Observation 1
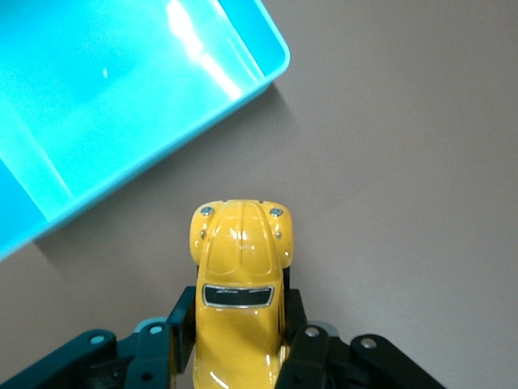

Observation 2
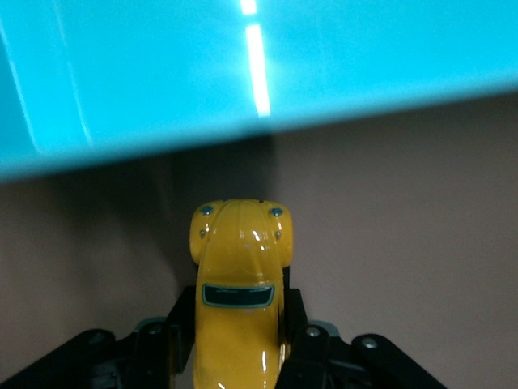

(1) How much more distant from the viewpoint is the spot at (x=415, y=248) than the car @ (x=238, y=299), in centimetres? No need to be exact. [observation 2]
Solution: 6 cm
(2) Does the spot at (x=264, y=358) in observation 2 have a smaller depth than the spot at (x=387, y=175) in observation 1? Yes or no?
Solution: yes
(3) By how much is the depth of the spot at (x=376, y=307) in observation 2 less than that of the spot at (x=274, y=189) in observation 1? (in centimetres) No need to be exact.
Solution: 18 cm
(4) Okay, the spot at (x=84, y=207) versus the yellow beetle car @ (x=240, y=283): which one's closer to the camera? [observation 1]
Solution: the yellow beetle car @ (x=240, y=283)
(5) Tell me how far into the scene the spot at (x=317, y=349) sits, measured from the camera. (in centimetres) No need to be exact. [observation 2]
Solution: 10 cm
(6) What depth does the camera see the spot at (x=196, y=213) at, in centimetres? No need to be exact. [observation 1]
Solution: 15 cm
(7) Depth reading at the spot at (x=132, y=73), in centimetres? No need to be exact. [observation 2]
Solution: 16 cm
